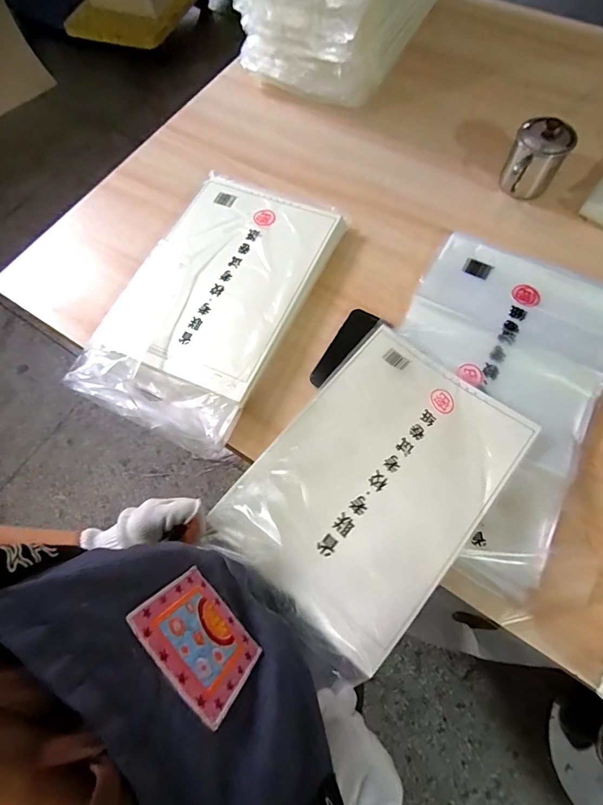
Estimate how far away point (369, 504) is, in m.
0.472
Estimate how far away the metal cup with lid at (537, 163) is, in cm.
68.1
